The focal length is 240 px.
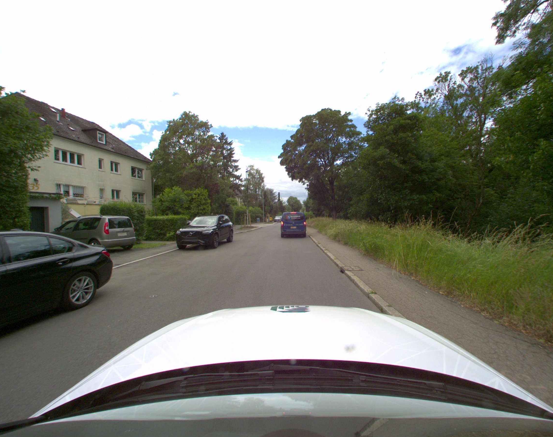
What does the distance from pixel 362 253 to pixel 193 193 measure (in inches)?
807

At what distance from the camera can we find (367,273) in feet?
18.9

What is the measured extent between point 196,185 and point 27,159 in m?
15.3

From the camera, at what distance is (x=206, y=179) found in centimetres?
2574

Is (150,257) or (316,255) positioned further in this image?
(150,257)

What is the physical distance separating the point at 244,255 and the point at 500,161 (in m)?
10.7

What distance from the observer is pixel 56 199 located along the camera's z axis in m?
12.8

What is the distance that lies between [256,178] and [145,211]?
5653cm

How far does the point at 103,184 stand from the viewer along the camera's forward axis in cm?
2440

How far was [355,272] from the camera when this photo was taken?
231 inches

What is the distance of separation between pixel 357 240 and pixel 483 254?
581cm

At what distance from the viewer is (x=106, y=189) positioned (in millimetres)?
24627

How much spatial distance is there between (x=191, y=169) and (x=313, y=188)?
2080 cm

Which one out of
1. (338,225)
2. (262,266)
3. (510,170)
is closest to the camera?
(262,266)

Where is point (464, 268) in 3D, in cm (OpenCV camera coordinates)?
(333, 87, 405)

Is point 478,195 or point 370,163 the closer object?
point 370,163

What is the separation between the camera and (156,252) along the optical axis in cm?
1084

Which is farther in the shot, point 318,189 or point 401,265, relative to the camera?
point 318,189

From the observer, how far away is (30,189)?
9601mm

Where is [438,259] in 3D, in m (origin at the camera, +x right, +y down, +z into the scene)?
(3.43, 0.86, 4.82)

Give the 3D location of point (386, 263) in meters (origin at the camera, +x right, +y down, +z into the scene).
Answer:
(3.27, 1.31, 6.87)

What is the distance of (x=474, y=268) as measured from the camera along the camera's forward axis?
3818 millimetres

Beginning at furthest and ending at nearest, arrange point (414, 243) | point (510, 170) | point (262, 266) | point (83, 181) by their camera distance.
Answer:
point (83, 181), point (510, 170), point (262, 266), point (414, 243)
